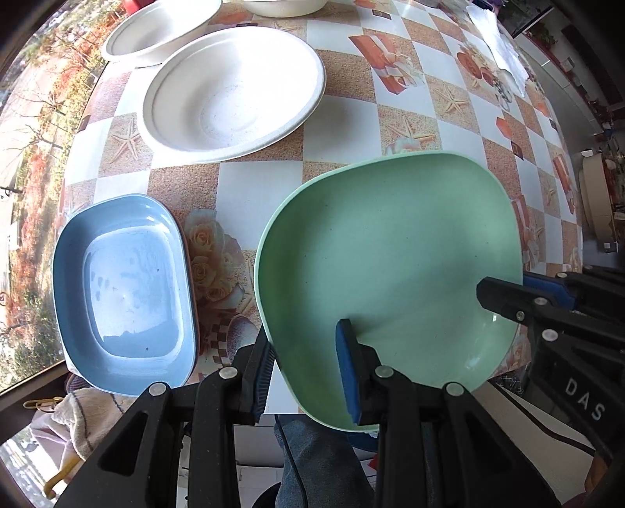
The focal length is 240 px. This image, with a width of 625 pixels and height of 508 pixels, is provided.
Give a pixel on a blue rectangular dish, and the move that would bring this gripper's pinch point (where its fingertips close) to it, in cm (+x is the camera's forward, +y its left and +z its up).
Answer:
(120, 289), offset (3.9, 16.6, 1.5)

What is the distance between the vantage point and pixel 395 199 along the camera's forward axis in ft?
0.43

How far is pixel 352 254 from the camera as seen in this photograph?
14.1 centimetres

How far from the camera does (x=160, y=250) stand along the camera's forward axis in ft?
0.57

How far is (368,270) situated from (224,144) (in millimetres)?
151

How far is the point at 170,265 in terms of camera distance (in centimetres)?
17.4

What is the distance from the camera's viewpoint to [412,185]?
125 millimetres

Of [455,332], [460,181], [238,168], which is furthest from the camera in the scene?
[238,168]

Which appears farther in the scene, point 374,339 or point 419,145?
point 419,145

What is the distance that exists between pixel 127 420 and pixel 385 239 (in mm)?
156

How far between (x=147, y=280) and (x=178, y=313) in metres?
0.04

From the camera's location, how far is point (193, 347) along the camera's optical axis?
0.526 feet

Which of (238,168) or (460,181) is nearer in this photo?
(460,181)

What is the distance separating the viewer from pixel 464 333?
0.14 metres

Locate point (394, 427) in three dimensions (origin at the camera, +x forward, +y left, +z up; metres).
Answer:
(0.057, -0.026, -0.048)

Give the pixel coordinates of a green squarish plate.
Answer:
[390, 250]

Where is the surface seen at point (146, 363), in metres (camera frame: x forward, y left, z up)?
(0.172, 0.146, -0.088)

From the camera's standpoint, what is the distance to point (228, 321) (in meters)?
0.18

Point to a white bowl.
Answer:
[234, 93]

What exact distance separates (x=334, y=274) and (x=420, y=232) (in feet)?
0.20
